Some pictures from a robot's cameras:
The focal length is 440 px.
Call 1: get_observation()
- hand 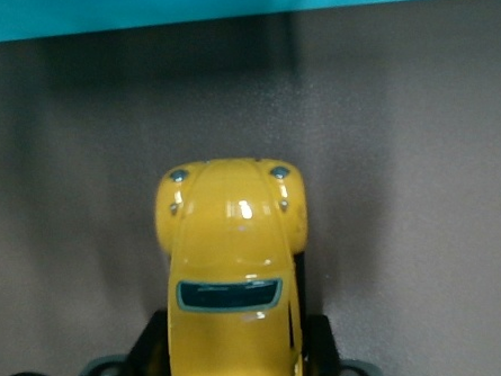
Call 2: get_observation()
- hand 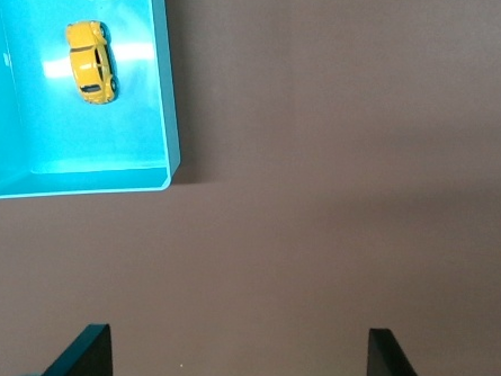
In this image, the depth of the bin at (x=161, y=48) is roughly twenty-one inches.
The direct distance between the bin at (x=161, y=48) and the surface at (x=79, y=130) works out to seven inches.
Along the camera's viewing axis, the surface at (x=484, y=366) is twenty-seven inches out.
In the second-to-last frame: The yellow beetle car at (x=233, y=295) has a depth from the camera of five inches.
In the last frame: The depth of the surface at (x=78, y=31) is twenty-three inches.
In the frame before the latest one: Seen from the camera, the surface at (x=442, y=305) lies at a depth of six inches.
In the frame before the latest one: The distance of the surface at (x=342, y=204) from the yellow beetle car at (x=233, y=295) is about two inches.
